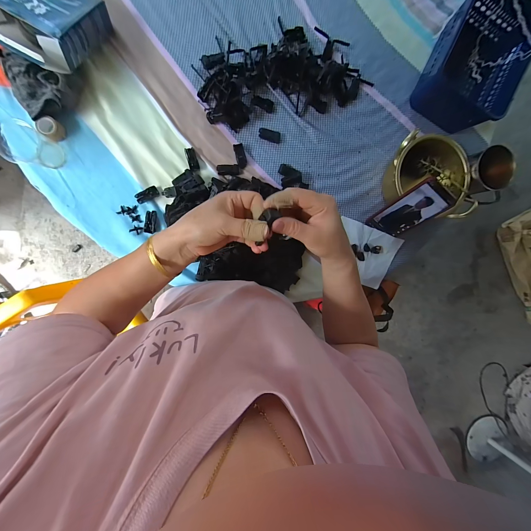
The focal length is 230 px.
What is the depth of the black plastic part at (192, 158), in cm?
47.7
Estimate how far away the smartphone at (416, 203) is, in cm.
47.7
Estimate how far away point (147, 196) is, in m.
0.47
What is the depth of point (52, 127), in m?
0.42
